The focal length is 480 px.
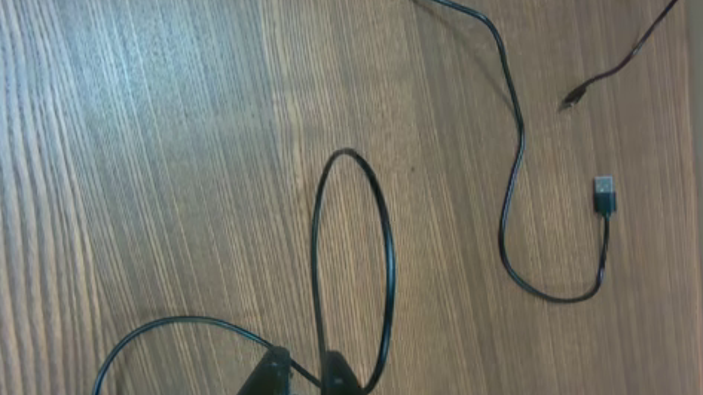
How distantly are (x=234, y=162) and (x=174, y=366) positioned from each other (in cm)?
12.8

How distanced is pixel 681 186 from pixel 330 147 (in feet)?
1.100

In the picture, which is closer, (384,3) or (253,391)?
(253,391)

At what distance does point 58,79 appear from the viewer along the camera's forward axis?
9.86 inches

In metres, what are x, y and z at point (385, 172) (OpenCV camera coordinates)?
(0.022, -0.017, 0.333)

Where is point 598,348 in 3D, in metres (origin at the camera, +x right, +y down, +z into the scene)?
(0.206, 0.127, 0.420)

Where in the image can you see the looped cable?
(354, 156)

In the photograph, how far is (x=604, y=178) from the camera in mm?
408

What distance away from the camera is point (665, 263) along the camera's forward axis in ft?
1.469

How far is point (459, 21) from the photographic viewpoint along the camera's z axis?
1.155 ft

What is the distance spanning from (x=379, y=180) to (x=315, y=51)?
0.095 meters

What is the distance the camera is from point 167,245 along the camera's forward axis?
0.277 metres

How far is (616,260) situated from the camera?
424 millimetres

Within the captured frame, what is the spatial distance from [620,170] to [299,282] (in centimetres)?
29.1

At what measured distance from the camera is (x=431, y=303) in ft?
1.155

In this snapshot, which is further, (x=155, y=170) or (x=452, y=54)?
(x=452, y=54)

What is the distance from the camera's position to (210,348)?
0.948 feet

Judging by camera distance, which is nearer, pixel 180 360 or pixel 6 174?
pixel 6 174
